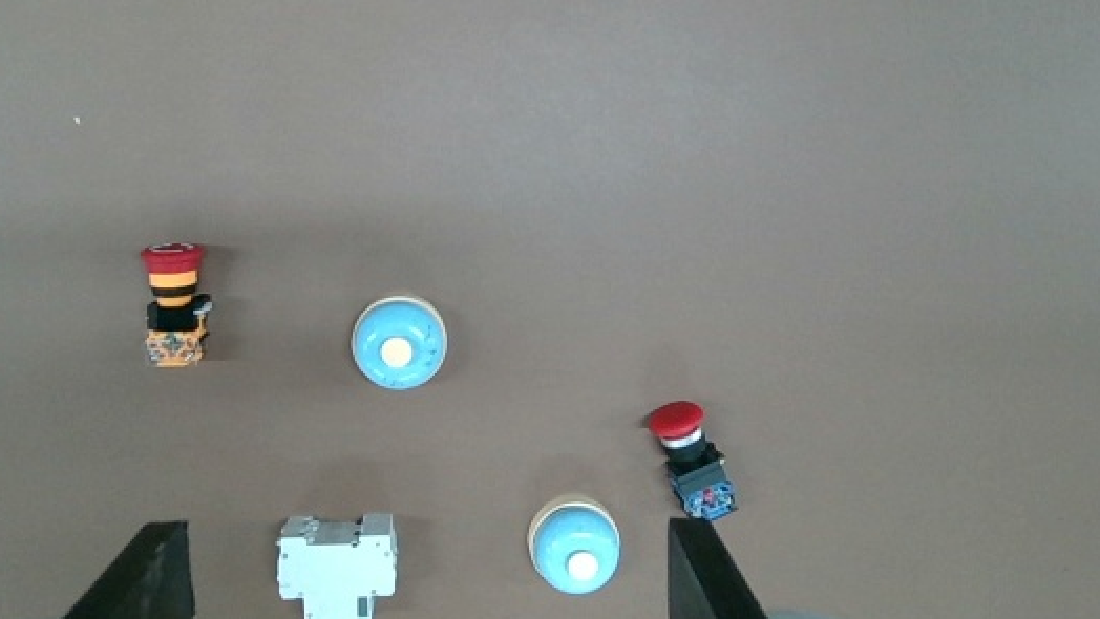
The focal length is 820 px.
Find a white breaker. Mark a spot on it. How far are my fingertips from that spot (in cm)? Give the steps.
Where the fingertips would meet: pixel (427, 533), depth ≈ 16.4 cm
White breaker: pixel (334, 565), depth ≈ 53.8 cm
Forward = object depth − fingertip depth = 53.8 − 16.4 = 37.4 cm
Right of the fingertips ≈ -8.6 cm
Down from the fingertips ≈ 15.8 cm
Straight-line distance = √(forward² + right² + down²) = √(37.4² + (-8.6)² + 15.8²) = 41.5 cm
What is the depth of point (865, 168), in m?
0.567
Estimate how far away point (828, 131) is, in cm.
56.3
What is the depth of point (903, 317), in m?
0.578
